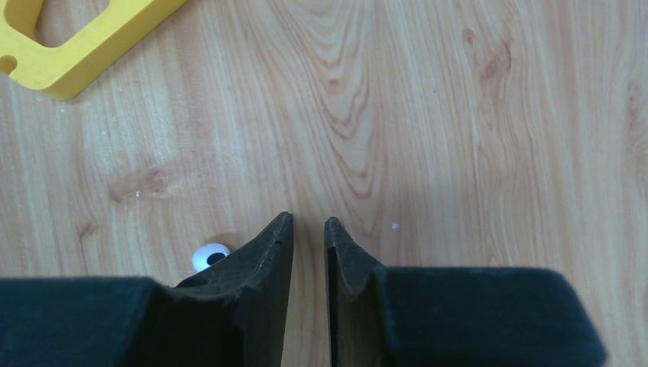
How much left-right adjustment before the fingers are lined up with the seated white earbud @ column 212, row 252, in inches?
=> left by 1.7 in
